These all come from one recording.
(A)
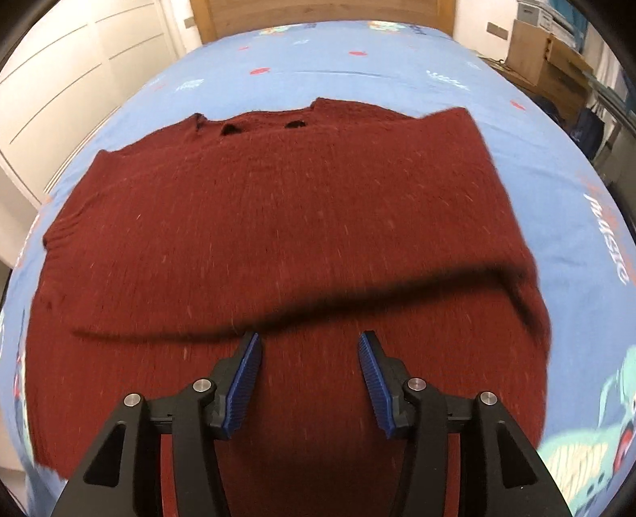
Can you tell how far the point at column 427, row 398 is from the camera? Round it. 7 centimeters
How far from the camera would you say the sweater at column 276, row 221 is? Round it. 14 centimeters
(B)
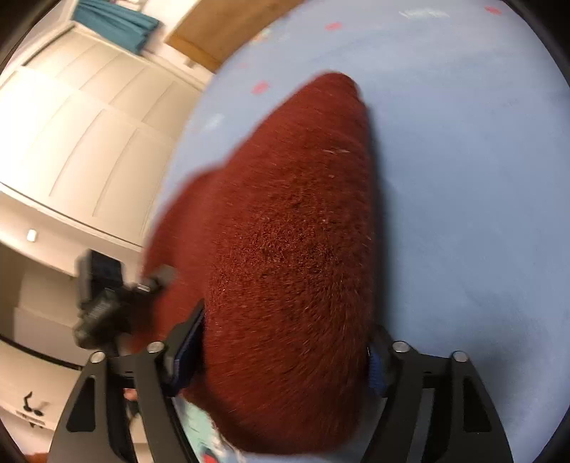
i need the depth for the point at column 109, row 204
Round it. 74 centimeters
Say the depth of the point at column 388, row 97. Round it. 12 centimeters
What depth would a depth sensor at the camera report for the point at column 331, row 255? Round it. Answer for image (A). 13 centimeters
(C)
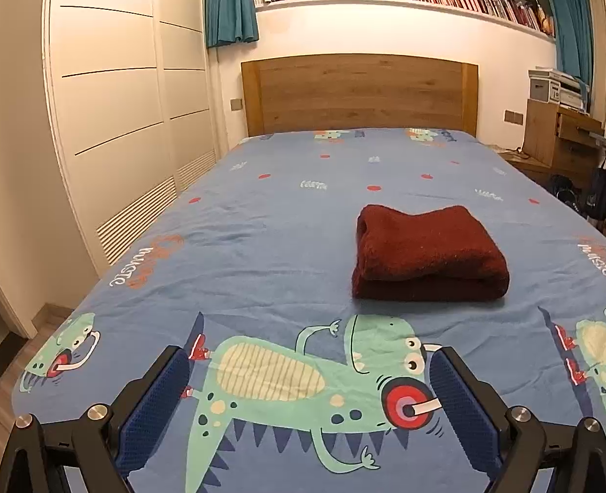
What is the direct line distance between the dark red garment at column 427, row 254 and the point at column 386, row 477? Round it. 24 centimeters
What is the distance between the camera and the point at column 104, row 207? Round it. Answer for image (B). 72 centimeters
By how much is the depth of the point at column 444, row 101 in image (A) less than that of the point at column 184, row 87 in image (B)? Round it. 87 centimeters
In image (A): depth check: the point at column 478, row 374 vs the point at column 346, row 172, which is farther The point at column 346, row 172
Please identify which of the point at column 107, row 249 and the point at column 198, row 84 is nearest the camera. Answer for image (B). The point at column 107, row 249
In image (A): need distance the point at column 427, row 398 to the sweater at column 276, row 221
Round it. 12 centimeters
